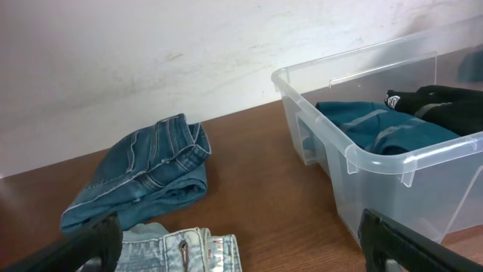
The container at (419, 184) stays put; to reach it, must the teal garment at (388, 132) move farther from the camera or closer to it?
closer

Would moving right or moving left take the gripper toward the container at (419, 184)?
right

Would moving the teal garment at (388, 132) left or right bring it to the horizontal centre of the image?
left

